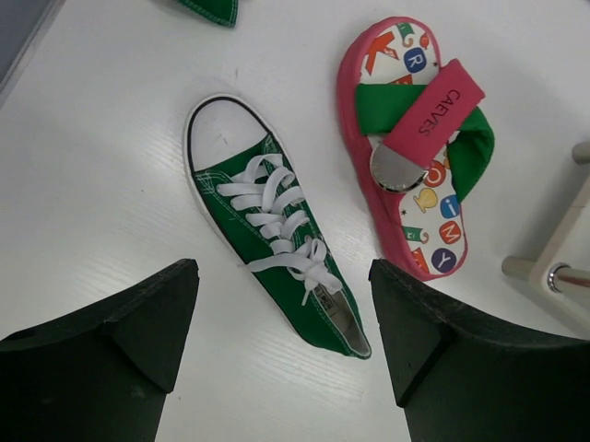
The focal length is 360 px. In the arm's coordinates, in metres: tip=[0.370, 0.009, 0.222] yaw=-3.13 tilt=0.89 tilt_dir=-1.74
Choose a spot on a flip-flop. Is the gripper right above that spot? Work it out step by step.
Flip-flop: pixel (398, 120)
Going straight down, the gripper lands at: (248, 241)
Error right in the picture ≈ 0.126 m
Error up in the picture ≈ 0.105 m
Picture right, in the arm's axes = (cos(yaw), sin(yaw)) = (cos(-3.13), sin(-3.13)) = (-1.000, -0.012)
Picture up, in the arm's axes = (-sin(yaw), cos(yaw)) = (0.012, -1.000)
Move = error right * picture right + error up * picture up = 0.126 * (-1.000, -0.012) + 0.105 * (0.012, -1.000) = (-0.125, -0.107) m
Goal = tip + move = (0.370, 0.009) + (-0.125, -0.107) = (0.245, -0.098) m
Length of the move = sqrt((-0.125)^2 + (-0.107)^2) = 0.165 m
Lined up (within 0.02 m)? 0.165 >= 0.02, so no
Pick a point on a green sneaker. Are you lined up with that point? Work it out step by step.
Green sneaker: pixel (244, 186)
Going straight down, the gripper lands at: (248, 241)
Error right in the picture ≈ -0.004 m
Error up in the picture ≈ 0.046 m
Picture right, in the arm's axes = (cos(yaw), sin(yaw)) = (cos(-3.13), sin(-3.13)) = (-1.000, -0.012)
Picture up, in the arm's axes = (-sin(yaw), cos(yaw)) = (0.012, -1.000)
Move = error right * picture right + error up * picture up = -0.004 * (-1.000, -0.012) + 0.046 * (0.012, -1.000) = (0.005, -0.046) m
Goal = tip + move = (0.370, 0.009) + (0.005, -0.046) = (0.375, -0.037) m
Length of the move = sqrt(0.005^2 + (-0.046)^2) = 0.046 m
Lined up (within 0.02 m)? 0.046 >= 0.02, so no
